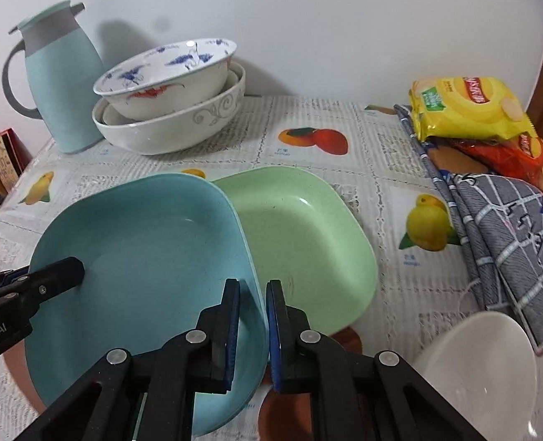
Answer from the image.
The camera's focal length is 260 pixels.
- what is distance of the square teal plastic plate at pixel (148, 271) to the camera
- 14.0cm.
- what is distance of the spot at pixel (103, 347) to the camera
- 11.4cm.
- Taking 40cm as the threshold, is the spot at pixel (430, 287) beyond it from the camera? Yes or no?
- No.
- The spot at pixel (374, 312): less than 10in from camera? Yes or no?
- Yes.
